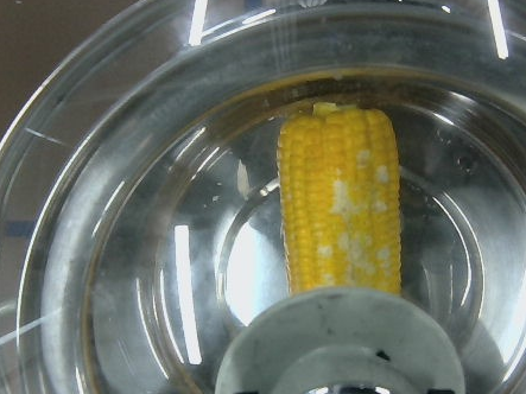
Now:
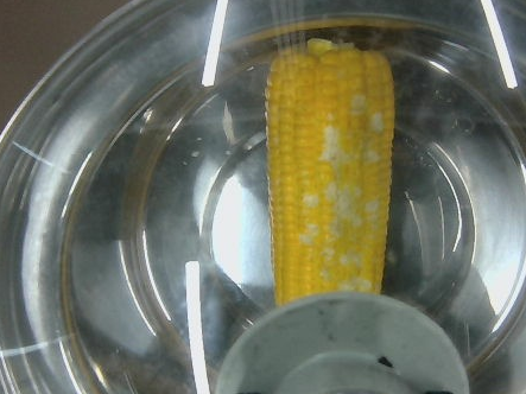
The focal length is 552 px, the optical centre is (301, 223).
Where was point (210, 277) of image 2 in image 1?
[228, 337]
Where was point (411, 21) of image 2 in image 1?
[408, 80]
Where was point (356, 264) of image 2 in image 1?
hidden
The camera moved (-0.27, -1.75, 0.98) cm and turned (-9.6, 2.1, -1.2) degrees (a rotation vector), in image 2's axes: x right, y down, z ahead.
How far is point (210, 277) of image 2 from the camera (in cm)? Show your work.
In image 1: (228, 337)
Lens distortion: small
Without the rotation = (228, 337) rotated by (9.6, -2.1, 1.2) degrees = (208, 242)
Disparity in y = 242 - 277 = -35 px
Pixels from centre = 242 - 223 = 19 px
Depth = (focal length · move down - pixels from centre · move ahead) / disparity = (552 · (-1.75) - 19 · 0.98) / (-35) = (-966 - 18.62) / (-35) = -984.62 / (-35) = 28.1 cm
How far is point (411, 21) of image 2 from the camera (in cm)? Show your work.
In image 1: (408, 80)
Lens distortion: small
Without the rotation = (408, 80) rotated by (9.6, -2.1, 1.2) degrees = (397, -21)
Disparity in y = -21 - 21 = -42 px
Pixels from centre = -21 - 223 = -244 px
Depth = (focal length · move down - pixels from centre · move ahead) / disparity = (552 · (-1.75) - (-244) · 0.98) / (-42) = (-966 - (-239.12)) / (-42) = -726.88 / (-42) = 17.3 cm
